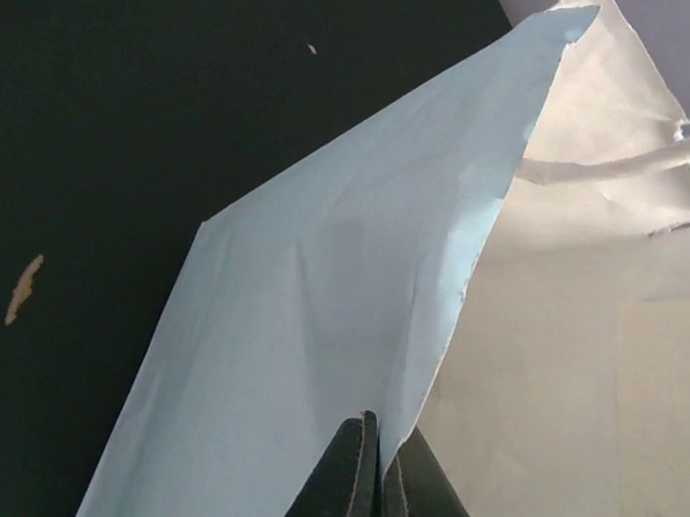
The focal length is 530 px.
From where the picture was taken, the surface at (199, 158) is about 36.6 cm away.
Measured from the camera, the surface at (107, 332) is 30.9 cm away.
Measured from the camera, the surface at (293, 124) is 41.5 cm away.
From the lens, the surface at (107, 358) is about 30.6 cm away.
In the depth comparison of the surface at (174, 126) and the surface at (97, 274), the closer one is the surface at (97, 274).
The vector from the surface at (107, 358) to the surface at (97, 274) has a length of 4.9 cm.
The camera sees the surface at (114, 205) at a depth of 32.8 cm.
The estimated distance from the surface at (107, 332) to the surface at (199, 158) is 12.9 cm.
